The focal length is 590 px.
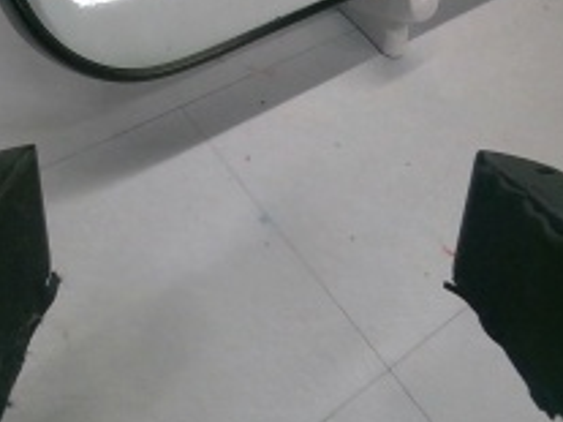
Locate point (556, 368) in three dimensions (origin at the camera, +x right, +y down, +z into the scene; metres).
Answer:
(0.038, 0.022, 0.086)

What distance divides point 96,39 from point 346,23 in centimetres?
10.4

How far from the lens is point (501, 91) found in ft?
0.692

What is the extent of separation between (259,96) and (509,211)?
0.337ft

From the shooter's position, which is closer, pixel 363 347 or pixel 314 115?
pixel 363 347

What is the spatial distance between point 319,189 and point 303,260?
2.3cm

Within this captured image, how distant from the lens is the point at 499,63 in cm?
21.8

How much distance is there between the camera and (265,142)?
17.4 cm

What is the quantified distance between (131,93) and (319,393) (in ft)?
0.323

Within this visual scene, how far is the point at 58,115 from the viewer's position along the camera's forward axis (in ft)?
0.527

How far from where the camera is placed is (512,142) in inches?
7.88

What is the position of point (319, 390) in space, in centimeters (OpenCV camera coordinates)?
(0.9, 4.3, 14.1)

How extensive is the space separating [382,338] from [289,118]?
0.232 ft

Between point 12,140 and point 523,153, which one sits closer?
point 12,140

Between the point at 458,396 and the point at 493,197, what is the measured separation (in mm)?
71

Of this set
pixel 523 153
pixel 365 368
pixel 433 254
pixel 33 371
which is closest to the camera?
pixel 33 371

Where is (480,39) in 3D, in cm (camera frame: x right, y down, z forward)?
(7.0, -6.1, 22.2)

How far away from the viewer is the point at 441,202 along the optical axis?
18.0cm

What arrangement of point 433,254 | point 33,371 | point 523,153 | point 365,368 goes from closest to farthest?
point 33,371, point 365,368, point 433,254, point 523,153

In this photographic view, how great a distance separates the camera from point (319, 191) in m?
0.170

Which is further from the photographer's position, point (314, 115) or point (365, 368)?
point (314, 115)

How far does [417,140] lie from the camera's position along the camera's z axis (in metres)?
0.190

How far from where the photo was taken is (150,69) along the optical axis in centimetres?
14.1
